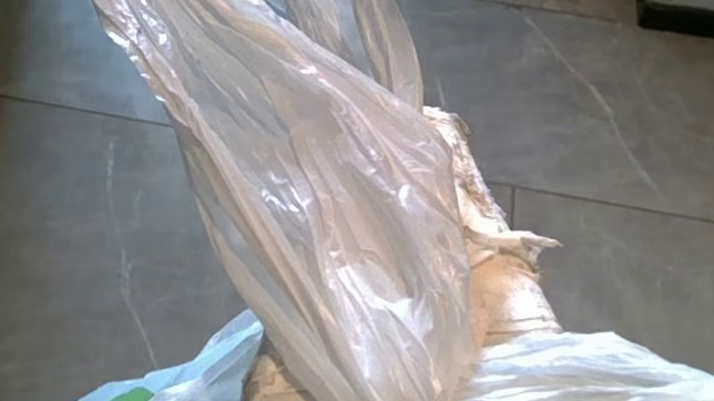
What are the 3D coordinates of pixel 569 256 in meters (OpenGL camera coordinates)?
(0.259, -0.068, -0.892)

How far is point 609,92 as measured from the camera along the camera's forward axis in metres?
1.058

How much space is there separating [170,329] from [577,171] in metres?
0.562

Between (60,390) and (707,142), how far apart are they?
89.0 cm

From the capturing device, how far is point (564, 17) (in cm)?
115.1

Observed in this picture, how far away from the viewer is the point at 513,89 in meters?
1.052

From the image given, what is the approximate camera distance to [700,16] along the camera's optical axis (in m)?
1.114

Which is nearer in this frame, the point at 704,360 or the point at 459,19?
the point at 704,360

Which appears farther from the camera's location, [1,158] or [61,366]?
[1,158]

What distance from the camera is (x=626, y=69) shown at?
108.8cm

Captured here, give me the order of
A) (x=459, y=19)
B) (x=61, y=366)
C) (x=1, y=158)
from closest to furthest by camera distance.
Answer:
(x=61, y=366) < (x=1, y=158) < (x=459, y=19)

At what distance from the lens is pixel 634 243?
909mm

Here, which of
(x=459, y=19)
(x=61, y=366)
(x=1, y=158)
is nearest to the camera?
(x=61, y=366)

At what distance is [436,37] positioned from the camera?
3.639 feet

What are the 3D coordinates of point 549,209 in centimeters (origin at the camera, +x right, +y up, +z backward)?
(24.6, -1.1, -93.2)

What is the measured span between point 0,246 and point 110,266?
0.140m

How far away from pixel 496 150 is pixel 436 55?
0.636ft

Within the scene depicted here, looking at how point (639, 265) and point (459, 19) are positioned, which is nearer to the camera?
point (639, 265)

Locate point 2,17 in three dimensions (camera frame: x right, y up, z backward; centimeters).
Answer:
(-55.9, 28.9, -109.4)

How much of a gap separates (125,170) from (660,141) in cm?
73.1

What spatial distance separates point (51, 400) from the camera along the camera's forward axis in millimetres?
755

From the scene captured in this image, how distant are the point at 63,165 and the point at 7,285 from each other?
0.595 feet

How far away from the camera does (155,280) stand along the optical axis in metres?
0.844
